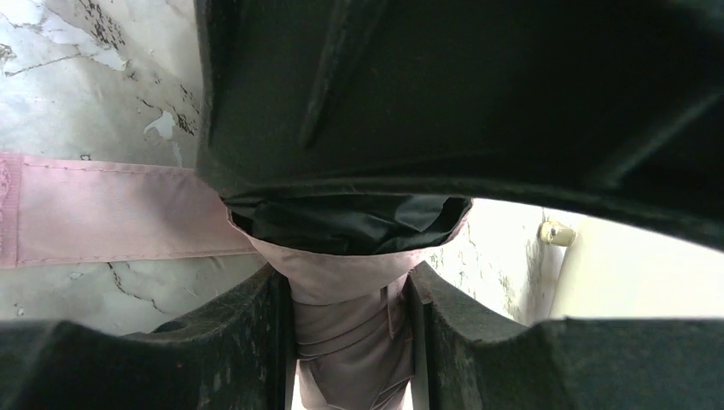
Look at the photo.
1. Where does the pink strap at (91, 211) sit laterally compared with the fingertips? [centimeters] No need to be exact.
Should be 7 centimeters left.
